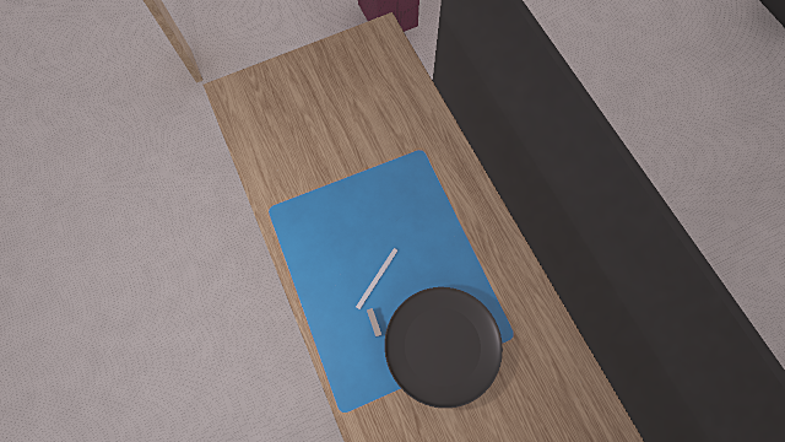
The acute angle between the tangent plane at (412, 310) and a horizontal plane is 23°.
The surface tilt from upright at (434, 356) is 90°.
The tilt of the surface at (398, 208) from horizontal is 0°.
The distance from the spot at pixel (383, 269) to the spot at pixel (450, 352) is 23.3 centimetres.
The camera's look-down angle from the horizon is 70°.
